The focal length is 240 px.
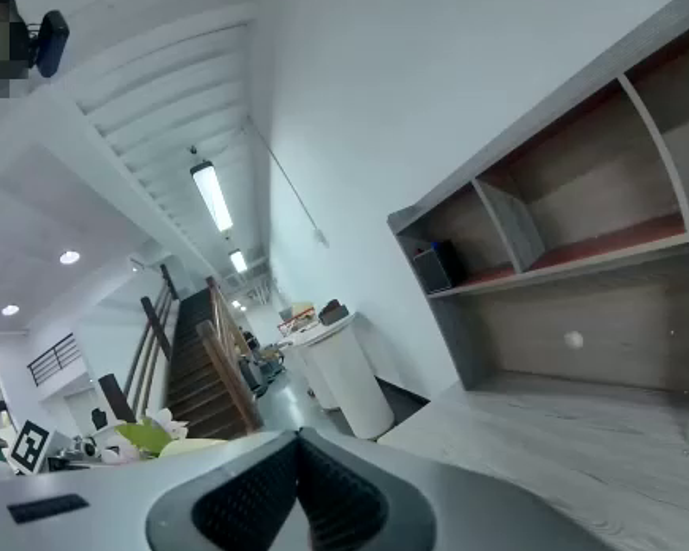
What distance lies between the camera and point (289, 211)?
2213mm

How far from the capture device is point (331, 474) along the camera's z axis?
0.072 meters

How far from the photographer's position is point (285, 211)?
2290mm

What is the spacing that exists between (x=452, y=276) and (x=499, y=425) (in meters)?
0.406

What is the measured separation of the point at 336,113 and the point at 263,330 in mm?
4212

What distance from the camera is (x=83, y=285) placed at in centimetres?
230.7

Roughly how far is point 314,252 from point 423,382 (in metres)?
1.358

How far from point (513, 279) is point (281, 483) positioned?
53.7 cm

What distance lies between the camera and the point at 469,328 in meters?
0.760

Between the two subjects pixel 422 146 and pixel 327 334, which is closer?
pixel 422 146

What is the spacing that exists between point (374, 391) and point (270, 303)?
3.696 meters

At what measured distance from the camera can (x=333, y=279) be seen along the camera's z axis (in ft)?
6.574

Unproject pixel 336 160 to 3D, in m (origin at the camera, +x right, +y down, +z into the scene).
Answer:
(-0.028, -0.572, 1.169)

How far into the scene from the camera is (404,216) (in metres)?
0.763

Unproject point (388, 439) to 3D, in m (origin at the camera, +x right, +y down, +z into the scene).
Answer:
(0.152, 0.492, 0.633)

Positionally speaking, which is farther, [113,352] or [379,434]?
[113,352]

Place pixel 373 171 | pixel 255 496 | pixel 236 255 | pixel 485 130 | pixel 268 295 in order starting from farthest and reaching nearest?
1. pixel 268 295
2. pixel 236 255
3. pixel 373 171
4. pixel 485 130
5. pixel 255 496

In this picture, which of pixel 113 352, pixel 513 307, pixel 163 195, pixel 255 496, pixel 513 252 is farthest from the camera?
pixel 113 352

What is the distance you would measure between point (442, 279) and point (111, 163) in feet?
6.716

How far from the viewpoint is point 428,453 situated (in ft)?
1.656

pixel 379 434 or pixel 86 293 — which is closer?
pixel 379 434

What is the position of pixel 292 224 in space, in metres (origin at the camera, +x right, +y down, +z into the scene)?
(-0.499, -0.512, 2.313)

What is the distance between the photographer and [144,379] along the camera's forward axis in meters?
2.522
